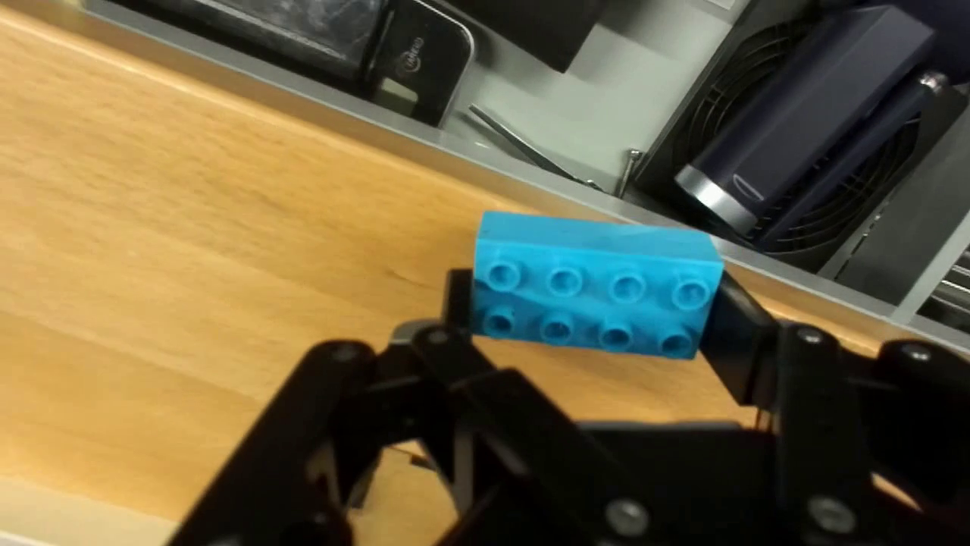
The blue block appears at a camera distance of one hundred forty-nine millimetres.
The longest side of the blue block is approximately sixty-three millimetres.
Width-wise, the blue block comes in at thirty-six millimetres.
